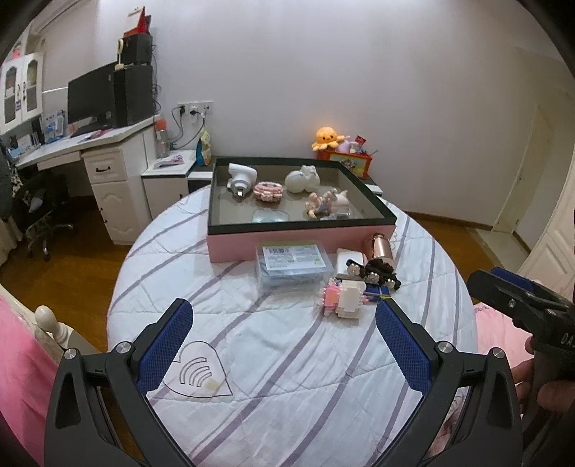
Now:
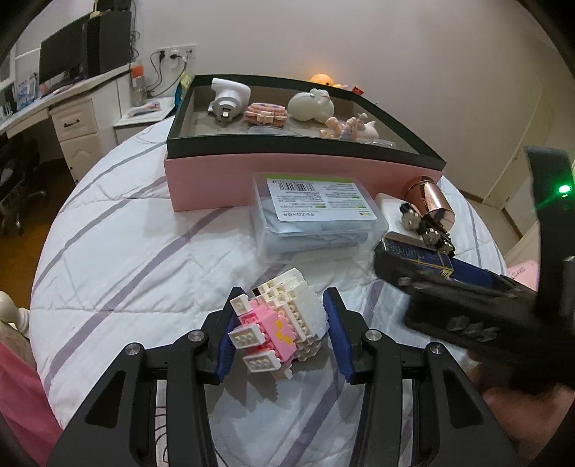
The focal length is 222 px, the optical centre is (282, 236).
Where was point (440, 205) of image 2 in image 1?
[383, 253]
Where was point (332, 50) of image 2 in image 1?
[334, 102]
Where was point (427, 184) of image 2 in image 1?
[377, 238]
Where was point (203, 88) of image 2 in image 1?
[223, 167]
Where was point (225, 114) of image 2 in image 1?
[240, 193]
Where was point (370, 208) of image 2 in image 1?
[323, 260]
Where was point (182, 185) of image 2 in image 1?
[216, 249]
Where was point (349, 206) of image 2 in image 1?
[309, 260]
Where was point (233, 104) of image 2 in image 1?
[244, 186]
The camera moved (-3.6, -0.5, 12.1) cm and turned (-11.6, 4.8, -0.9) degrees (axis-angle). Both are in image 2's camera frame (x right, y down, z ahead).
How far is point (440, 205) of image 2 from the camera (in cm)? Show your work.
Match in image 1: (383, 253)
Lens distortion: too large to triangulate
Depth ≈ 16.8 cm
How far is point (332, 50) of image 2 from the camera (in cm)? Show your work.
Match in image 1: (334, 102)
Lens distortion: too large to triangulate
Depth ≈ 95.2 cm
